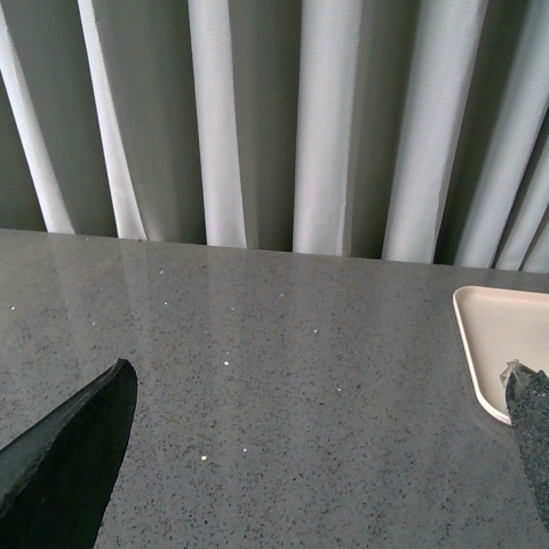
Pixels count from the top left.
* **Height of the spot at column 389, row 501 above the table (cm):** 0.0
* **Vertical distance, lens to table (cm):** 31.1
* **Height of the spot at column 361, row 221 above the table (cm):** 5.2
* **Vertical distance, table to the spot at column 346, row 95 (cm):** 22.6
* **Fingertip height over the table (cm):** 24.1
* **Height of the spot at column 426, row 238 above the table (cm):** 3.8
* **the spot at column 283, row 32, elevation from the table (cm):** 28.8
